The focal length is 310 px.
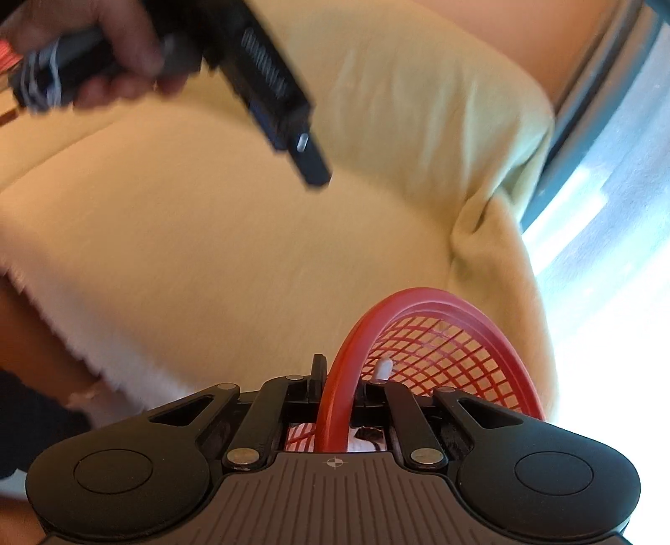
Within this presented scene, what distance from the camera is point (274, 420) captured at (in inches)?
2.99

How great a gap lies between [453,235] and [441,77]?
387mm

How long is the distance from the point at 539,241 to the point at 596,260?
223 millimetres

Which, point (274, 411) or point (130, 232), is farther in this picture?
point (130, 232)

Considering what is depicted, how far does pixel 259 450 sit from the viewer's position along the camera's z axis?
0.203 feet

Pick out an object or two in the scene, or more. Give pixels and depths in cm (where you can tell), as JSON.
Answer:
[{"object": "red mesh basket", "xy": [440, 336]}, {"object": "yellow-covered sofa", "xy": [251, 252], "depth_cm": 50.1}]

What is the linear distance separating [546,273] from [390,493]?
2.032 ft

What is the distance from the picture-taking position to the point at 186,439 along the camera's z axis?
62 mm

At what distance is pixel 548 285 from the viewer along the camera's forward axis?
0.498 meters

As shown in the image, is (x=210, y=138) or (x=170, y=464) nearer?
(x=170, y=464)

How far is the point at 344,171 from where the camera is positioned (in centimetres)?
73.6

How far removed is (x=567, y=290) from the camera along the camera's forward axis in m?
0.461

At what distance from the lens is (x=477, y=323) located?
0.503 feet

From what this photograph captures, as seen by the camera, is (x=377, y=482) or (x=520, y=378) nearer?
(x=377, y=482)

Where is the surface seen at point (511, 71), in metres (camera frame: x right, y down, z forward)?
(0.396, -0.540, 0.468)

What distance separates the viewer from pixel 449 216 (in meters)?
0.717

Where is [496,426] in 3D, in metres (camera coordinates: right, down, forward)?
(0.044, 0.032, 0.073)

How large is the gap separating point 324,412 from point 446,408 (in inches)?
1.42
